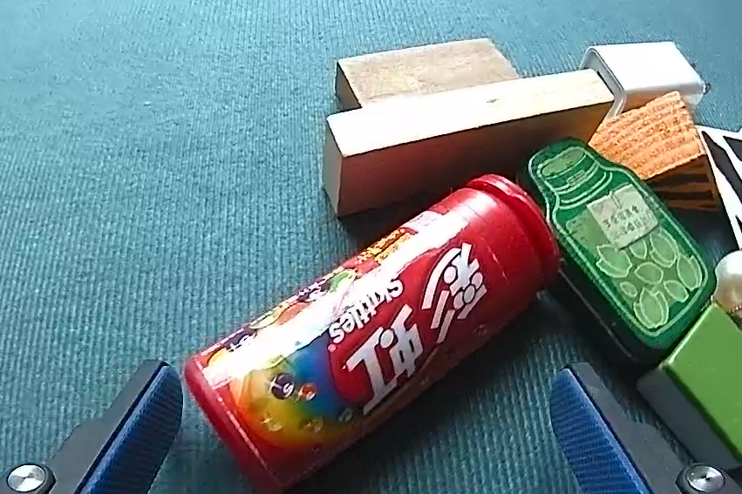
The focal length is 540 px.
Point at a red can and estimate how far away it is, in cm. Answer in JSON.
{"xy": [307, 377], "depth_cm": 10.2}
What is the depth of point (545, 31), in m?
0.217
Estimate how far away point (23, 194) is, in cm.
15.1
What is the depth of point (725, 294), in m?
0.137
